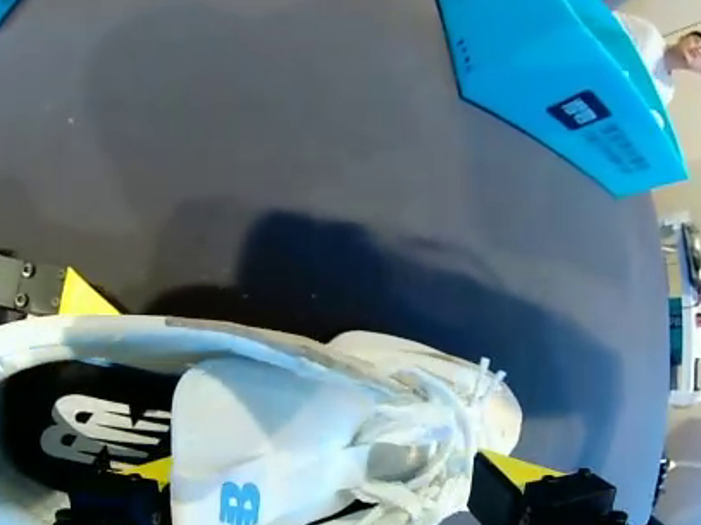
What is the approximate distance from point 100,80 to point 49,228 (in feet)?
0.326

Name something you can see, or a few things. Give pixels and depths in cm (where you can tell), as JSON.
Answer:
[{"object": "dark insole", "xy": [80, 426], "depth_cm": 10.1}, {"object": "tongue", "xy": [229, 493]}]

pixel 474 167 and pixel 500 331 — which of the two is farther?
pixel 474 167

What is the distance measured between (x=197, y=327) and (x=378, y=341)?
0.129m

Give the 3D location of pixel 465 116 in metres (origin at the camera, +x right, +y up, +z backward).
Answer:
(0.104, 0.137, -0.302)

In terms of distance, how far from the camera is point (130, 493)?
56 millimetres

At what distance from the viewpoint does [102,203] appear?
159 mm

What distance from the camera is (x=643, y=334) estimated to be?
0.448 m

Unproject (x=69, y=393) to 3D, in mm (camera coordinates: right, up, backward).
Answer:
(-108, -45, -102)

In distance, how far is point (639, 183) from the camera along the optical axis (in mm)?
401

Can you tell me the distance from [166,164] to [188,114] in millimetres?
36

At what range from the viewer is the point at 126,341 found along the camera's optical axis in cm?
8.5

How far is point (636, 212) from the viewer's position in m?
0.515

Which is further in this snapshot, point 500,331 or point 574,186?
point 574,186

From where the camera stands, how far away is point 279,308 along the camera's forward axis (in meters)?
0.192

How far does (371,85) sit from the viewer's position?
257 mm

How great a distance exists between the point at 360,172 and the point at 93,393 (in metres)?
0.196

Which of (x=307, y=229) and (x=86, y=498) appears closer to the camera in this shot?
(x=86, y=498)
